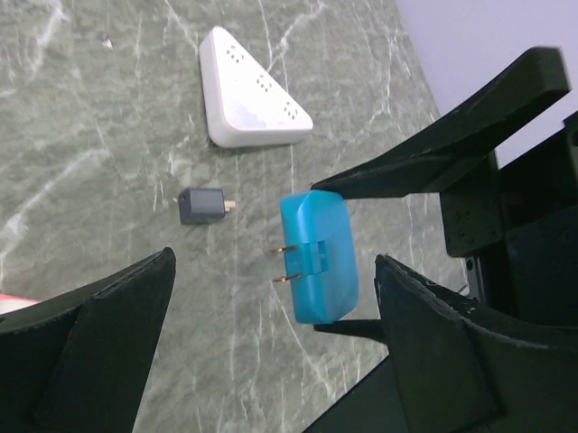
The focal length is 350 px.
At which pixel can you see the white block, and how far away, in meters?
[248, 90], 0.361 meters

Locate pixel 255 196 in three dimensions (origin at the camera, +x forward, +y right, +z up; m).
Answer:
(0.383, -0.035, 0.024)

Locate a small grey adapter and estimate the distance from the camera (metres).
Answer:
(203, 206), 0.312 metres

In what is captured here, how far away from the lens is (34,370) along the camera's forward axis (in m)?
0.069

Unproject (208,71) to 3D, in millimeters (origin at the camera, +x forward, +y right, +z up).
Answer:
(358, -81, 150)

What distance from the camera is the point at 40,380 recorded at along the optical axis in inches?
2.79

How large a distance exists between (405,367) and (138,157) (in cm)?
28.8

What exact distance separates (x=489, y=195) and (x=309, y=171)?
28.7 centimetres

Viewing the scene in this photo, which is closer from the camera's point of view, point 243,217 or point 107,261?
point 107,261

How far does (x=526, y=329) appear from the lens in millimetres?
71

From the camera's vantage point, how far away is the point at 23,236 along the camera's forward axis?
0.827 ft

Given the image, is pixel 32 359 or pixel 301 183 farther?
pixel 301 183

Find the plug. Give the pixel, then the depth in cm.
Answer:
(318, 257), 16.4 cm

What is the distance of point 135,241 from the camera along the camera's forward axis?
297 mm

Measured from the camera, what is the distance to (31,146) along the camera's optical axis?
26.9 cm

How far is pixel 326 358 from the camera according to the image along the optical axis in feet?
1.263

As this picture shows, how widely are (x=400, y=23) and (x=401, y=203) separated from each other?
404 mm

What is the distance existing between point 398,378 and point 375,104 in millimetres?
525

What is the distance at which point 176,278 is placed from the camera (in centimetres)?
31.0

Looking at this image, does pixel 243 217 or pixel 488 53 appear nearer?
pixel 243 217
